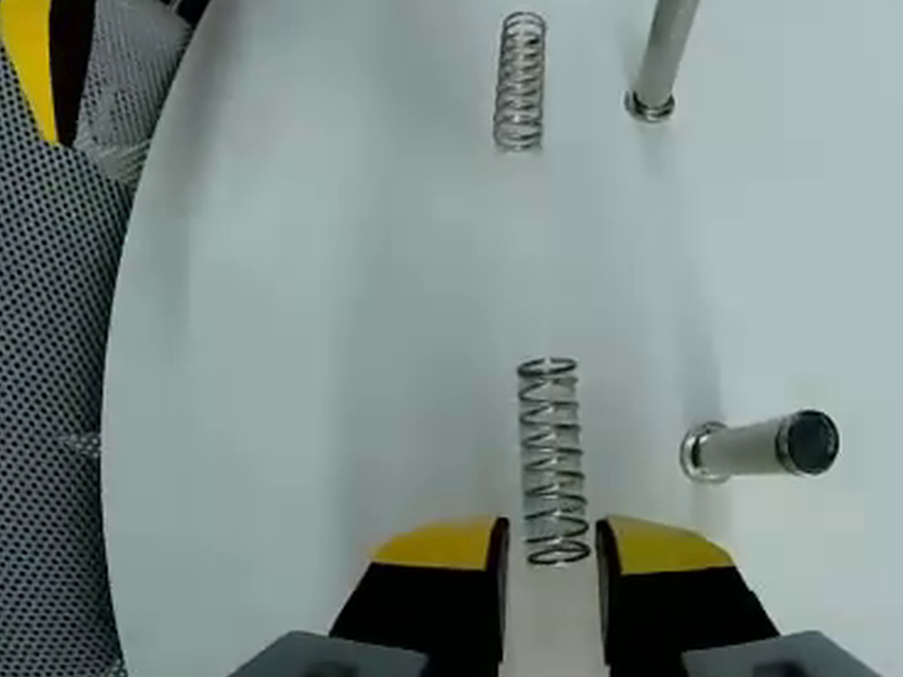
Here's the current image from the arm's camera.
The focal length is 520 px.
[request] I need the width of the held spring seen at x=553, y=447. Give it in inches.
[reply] I'd say 0.6 in.
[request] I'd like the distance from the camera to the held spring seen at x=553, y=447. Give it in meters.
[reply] The camera is 0.131 m from the held spring seen at x=553, y=447.
